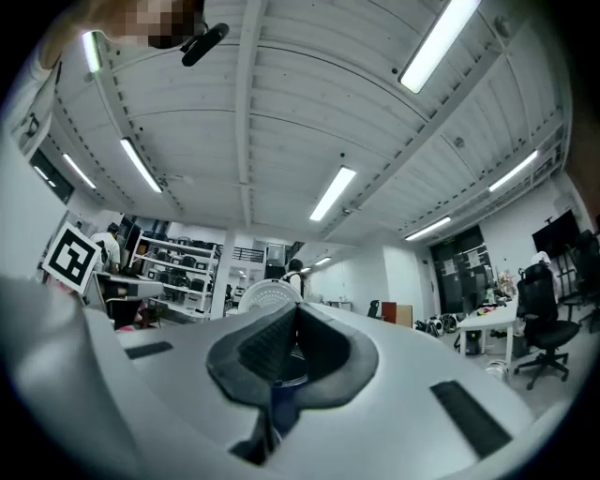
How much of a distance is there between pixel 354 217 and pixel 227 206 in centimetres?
294.4

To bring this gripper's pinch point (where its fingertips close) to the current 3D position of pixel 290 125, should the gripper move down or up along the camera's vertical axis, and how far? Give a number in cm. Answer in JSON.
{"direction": "up", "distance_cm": 133.9}

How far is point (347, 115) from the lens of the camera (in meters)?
1.262

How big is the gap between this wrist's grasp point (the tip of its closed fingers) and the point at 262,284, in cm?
50.1

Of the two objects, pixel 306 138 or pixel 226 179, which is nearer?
pixel 306 138

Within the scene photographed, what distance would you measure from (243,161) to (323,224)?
2.378 meters

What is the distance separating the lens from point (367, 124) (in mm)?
1311

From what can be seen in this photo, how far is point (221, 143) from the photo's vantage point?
162.1 centimetres

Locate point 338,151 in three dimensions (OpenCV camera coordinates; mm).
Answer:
(533, -1115, 1704)

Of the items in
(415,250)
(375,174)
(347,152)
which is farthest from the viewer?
(415,250)

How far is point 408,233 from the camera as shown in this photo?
3.290m

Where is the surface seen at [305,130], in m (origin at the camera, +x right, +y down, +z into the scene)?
(0.073, -1.246, 1.478)

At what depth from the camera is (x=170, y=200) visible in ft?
8.414

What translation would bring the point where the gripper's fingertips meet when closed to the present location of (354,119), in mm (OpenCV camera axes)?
(640, -1361, 1181)

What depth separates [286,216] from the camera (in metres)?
3.257

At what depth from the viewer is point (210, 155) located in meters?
1.765

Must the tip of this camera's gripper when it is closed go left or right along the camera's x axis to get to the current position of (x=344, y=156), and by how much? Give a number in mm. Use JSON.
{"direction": "right", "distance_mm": 626}

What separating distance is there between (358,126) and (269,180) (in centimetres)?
154.7

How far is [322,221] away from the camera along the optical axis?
11.180 ft

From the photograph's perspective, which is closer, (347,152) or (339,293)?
(347,152)

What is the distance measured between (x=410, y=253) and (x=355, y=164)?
3.310 metres

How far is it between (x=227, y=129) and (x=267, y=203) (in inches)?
63.17

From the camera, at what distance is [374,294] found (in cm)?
321.5

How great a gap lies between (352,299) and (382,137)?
13.500 ft

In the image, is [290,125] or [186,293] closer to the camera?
[290,125]

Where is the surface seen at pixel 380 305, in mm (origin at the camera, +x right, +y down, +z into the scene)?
(1969, 1715, 2964)

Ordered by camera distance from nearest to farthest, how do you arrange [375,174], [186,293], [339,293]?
[375,174], [186,293], [339,293]
